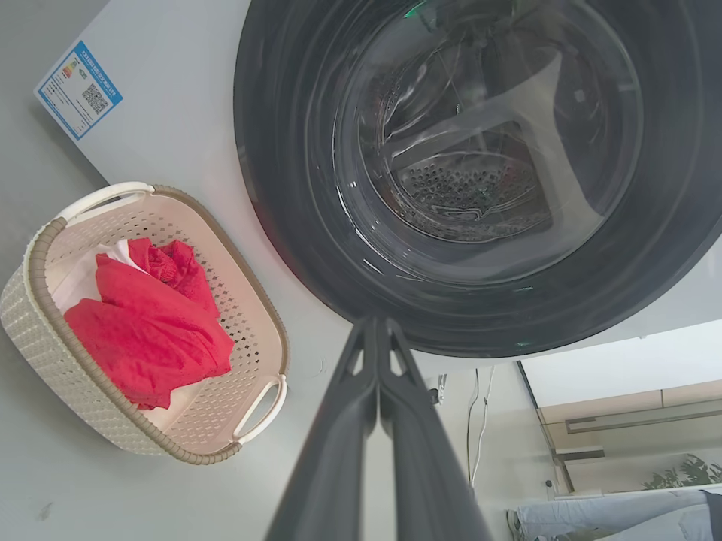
Camera distance of point (90, 71)? Measure in centimetres. Return JSON.
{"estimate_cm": 39.2}
Camera distance of point (138, 357)? Measure in centimetres. Return JSON.
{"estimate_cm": 35.4}
Camera distance of point (497, 270)? Measure in centimetres. Return JSON.
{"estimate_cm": 42.3}
Camera distance of point (647, 64)? Measure in centimetres. Return JSON.
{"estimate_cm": 28.6}
Camera distance of point (339, 246)? Measure in centimetres. Return JSON.
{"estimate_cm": 41.0}
